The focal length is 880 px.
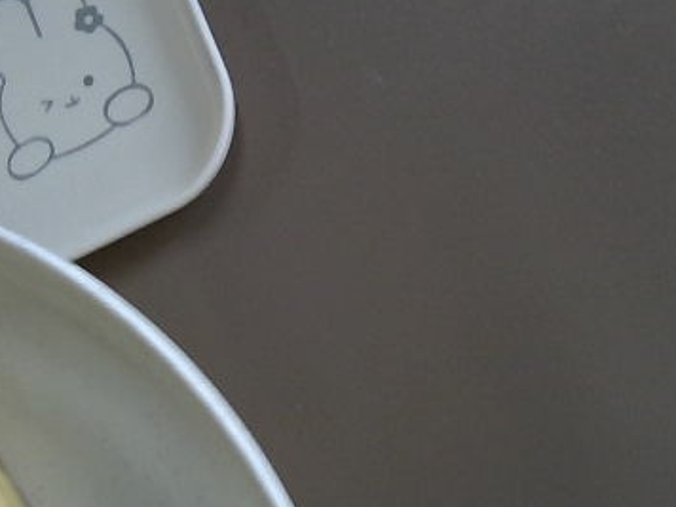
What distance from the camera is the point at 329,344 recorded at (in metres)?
0.285

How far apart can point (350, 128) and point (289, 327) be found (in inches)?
2.66

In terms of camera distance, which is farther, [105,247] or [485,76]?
[105,247]

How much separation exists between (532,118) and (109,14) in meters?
0.146

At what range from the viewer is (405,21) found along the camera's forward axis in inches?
11.14

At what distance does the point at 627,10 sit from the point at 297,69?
10.1cm

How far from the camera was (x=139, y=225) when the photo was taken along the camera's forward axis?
0.950 feet

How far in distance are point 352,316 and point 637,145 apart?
3.93 inches

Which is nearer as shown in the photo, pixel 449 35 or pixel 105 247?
pixel 449 35

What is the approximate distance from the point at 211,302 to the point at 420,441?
0.082 m

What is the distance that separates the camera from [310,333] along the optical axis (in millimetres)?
287

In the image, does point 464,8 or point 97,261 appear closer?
point 464,8

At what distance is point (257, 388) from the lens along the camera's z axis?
0.290 meters

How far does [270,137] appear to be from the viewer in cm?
29.1

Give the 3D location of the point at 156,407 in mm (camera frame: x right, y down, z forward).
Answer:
(-37, 31, 175)

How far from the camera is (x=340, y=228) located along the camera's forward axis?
0.937ft

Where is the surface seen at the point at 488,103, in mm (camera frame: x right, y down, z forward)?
(46, -46, 277)

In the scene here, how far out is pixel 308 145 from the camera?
28.8 cm

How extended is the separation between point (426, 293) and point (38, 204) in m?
0.139

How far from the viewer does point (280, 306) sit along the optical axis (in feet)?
0.947

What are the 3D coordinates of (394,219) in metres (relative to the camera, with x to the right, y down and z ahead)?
(0.018, -0.011, 0.282)
